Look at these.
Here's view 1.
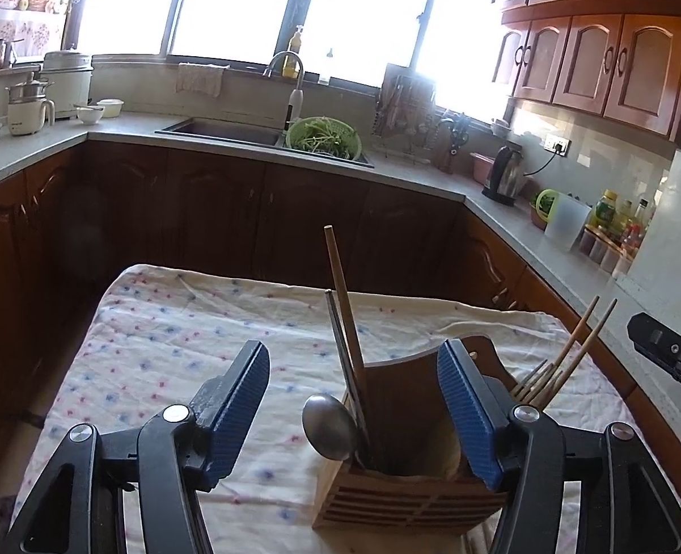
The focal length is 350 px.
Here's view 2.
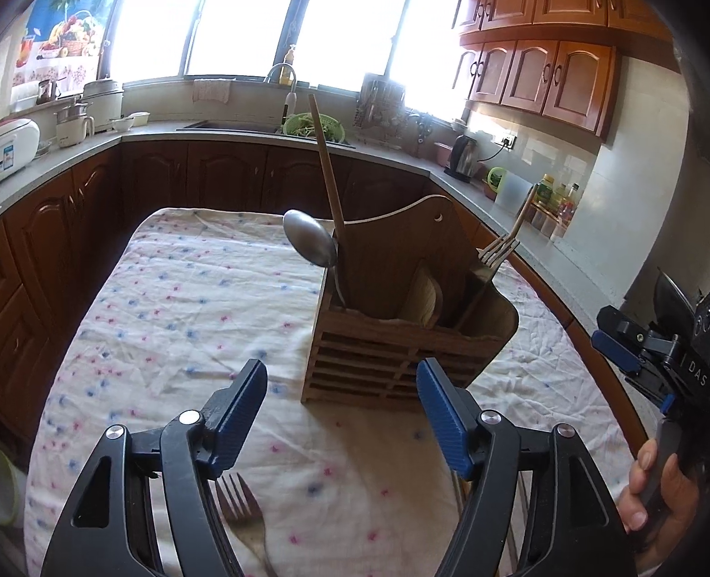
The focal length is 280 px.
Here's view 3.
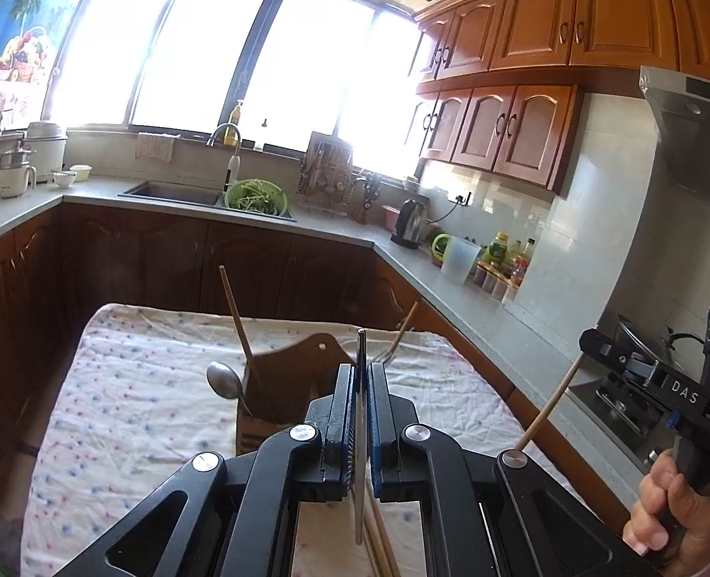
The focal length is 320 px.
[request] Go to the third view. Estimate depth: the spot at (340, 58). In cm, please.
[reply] 161
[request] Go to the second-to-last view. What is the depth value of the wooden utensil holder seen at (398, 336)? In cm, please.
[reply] 18
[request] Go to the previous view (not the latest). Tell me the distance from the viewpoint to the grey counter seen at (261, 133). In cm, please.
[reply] 104
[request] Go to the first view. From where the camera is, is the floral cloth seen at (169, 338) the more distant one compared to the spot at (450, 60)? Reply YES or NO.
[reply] NO
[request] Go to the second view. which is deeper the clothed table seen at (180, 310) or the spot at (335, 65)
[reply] spot at (335, 65)
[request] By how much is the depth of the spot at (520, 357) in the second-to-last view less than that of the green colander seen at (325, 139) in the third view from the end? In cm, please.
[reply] 95
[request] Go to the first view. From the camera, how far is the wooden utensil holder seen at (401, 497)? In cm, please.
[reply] 20
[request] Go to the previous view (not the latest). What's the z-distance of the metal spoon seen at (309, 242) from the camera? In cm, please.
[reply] 13
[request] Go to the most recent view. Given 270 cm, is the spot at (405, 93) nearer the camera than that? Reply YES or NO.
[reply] YES
